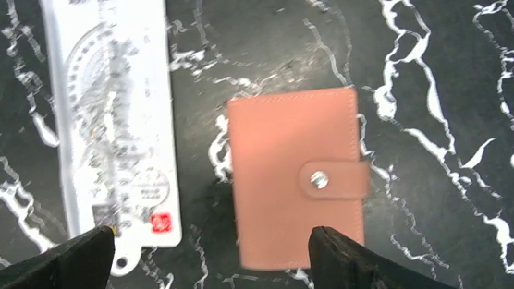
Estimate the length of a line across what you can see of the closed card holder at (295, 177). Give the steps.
Physical span ≈ 8.0 cm
Opposite edges: (233, 186), (368, 173)
Apparent span = √((368 − 233)² + (186 − 173)²) = 136 px
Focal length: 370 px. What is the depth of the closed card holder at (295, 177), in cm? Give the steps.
Depth = focal length × physical span / apparent span = 370 × 8.0 / 136 = 21.8 cm
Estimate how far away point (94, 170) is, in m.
0.249
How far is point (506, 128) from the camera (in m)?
0.216
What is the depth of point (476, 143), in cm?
21.9
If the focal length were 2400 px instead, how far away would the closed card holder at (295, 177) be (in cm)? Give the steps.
Depth = focal length × physical span / apparent span = 2400 × 8.0 / 136 = 141.2 cm
